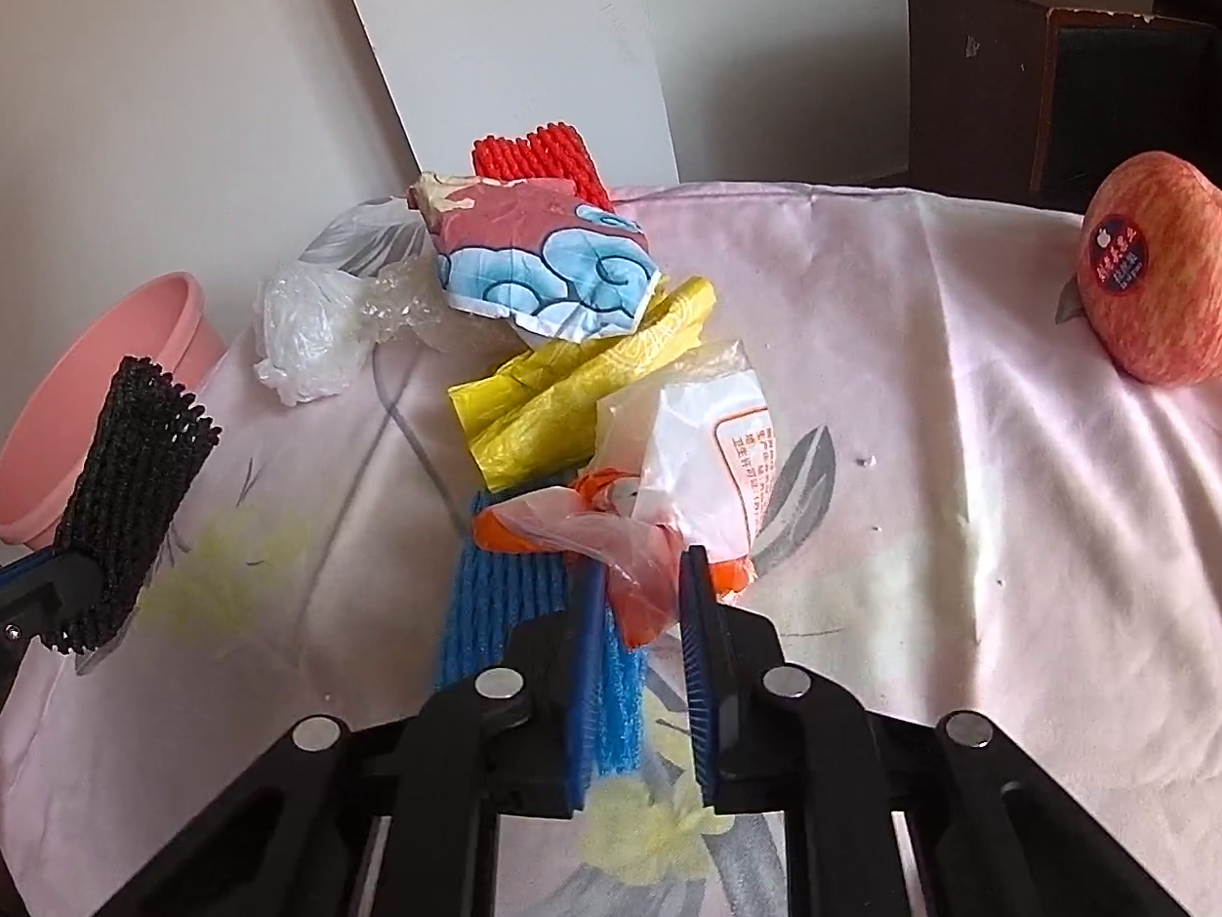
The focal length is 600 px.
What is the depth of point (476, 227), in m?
0.19
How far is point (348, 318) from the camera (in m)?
0.23
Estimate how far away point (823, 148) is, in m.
0.96
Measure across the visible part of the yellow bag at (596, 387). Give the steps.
Actual size ≈ 8.2 cm
Edge pixels: (468, 444), (699, 342)
Size in pixels = √((699 - 468)² + (444 - 342)²) = 253 px
